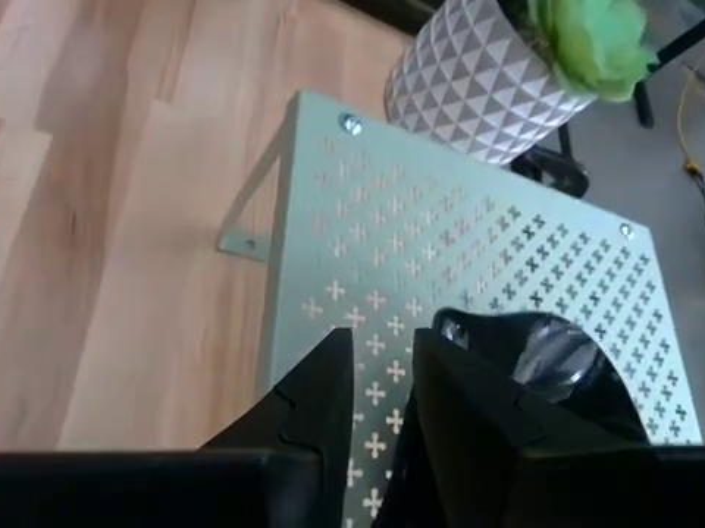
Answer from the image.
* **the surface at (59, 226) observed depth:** 24.8 cm
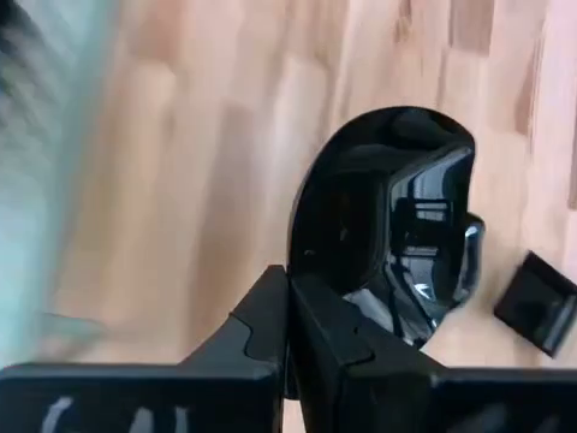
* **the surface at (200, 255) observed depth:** 28.9 cm
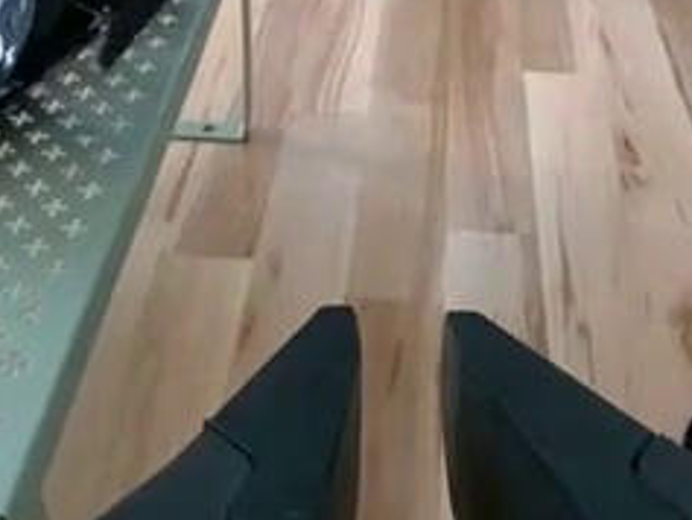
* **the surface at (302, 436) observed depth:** 7.4 cm
